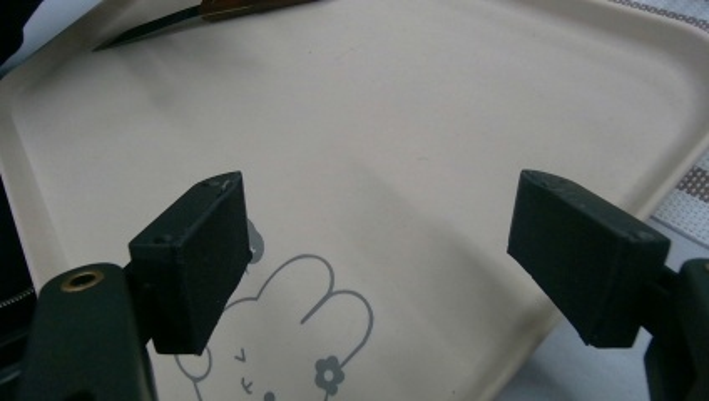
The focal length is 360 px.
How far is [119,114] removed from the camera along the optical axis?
233 mm

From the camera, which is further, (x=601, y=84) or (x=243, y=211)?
(x=601, y=84)

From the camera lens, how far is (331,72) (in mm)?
196

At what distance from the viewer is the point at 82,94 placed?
25.5cm

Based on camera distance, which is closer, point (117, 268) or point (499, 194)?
point (117, 268)

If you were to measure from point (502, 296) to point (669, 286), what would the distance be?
6.0cm

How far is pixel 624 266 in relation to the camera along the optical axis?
0.065 metres

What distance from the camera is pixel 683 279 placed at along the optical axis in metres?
0.062

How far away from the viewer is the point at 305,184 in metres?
0.167

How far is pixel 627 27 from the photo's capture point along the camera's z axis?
151 millimetres

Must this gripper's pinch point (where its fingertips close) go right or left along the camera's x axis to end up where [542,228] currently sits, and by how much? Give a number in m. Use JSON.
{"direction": "right", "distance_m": 0.037}

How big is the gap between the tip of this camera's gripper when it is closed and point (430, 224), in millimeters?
35

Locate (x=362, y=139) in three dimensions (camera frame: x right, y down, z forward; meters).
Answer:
(0.004, -0.028, 0.169)

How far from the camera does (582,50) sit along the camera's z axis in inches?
6.18

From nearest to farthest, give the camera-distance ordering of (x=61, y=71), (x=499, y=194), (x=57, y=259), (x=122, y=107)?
(x=499, y=194)
(x=57, y=259)
(x=122, y=107)
(x=61, y=71)

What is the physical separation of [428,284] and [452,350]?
23 mm

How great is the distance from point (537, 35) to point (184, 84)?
0.662 feet

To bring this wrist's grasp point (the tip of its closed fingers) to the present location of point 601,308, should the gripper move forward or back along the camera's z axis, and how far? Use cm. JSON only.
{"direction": "back", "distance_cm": 4.2}

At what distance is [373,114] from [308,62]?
0.059m

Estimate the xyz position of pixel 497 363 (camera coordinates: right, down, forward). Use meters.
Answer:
(0.045, 0.051, 0.112)

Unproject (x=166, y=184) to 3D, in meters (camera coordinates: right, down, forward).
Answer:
(-0.100, -0.008, 0.193)

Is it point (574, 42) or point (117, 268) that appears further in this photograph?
point (574, 42)

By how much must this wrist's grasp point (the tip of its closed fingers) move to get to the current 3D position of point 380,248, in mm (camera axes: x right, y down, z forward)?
(2, 12, 30)

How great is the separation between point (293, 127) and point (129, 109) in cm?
12.5

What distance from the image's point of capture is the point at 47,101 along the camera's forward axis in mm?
263

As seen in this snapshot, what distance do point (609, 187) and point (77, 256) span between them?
244mm

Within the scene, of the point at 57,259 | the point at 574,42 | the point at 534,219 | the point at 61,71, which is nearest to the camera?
the point at 534,219
